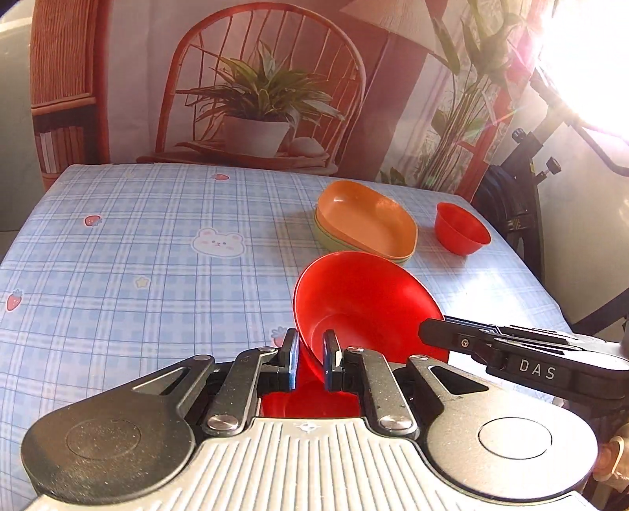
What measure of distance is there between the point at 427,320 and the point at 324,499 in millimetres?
178

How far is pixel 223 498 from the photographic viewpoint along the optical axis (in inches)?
1.44

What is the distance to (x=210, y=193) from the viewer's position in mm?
421

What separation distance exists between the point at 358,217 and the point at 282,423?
396 mm

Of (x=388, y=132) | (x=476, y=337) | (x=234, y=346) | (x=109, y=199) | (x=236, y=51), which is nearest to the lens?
(x=476, y=337)

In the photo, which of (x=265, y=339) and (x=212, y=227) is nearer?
(x=265, y=339)

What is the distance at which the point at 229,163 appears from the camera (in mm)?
590

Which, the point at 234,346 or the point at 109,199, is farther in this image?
the point at 109,199

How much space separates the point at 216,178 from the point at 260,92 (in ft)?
0.667

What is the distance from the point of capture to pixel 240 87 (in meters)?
0.475

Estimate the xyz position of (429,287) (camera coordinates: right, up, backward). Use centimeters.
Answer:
(16.9, -3.0, -38.6)

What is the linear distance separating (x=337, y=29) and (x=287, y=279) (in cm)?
47.8

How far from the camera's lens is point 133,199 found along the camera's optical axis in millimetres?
368

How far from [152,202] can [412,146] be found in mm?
611

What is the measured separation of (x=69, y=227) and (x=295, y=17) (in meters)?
0.508

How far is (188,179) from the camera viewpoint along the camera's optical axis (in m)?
0.438

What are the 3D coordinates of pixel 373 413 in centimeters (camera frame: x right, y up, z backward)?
(1.5, -3.5, -6.3)

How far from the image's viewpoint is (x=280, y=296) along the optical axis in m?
0.316

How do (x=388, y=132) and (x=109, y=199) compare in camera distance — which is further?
(x=388, y=132)

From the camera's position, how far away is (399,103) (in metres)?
0.576

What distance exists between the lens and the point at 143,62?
1.233ft

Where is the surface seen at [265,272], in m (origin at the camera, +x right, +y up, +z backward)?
(-0.050, -0.007, -0.334)

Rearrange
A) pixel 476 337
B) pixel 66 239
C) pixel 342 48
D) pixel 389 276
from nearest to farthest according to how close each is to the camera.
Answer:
pixel 476 337 < pixel 389 276 < pixel 66 239 < pixel 342 48
